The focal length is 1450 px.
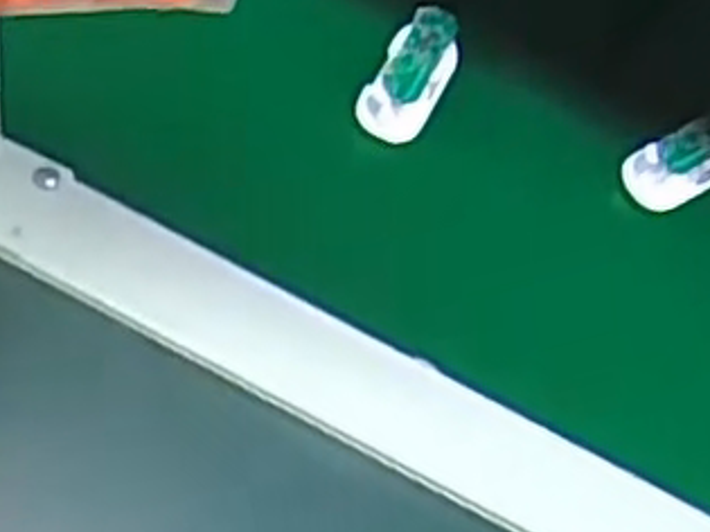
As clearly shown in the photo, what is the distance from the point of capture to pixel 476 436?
54.1 centimetres

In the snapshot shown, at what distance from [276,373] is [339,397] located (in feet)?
0.08

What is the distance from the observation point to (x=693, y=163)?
587 millimetres

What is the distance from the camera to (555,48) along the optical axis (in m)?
0.87

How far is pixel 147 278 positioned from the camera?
547 mm

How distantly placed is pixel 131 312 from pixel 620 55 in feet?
1.41

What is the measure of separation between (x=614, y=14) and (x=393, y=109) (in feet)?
1.08

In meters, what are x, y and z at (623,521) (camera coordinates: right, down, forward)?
(0.100, 0.095, 0.545)

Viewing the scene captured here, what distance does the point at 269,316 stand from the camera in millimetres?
549

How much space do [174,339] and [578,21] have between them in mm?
417

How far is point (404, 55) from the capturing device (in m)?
0.58

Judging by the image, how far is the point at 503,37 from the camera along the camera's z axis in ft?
2.88

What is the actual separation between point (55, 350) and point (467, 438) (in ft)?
0.51

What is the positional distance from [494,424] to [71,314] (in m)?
0.16

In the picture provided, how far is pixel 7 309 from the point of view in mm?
529

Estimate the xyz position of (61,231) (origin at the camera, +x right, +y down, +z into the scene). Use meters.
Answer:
(-0.110, -0.013, 0.541)

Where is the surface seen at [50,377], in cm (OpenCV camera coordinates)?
(-11.2, 4.1, 53.2)

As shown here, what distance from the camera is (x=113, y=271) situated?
0.55m
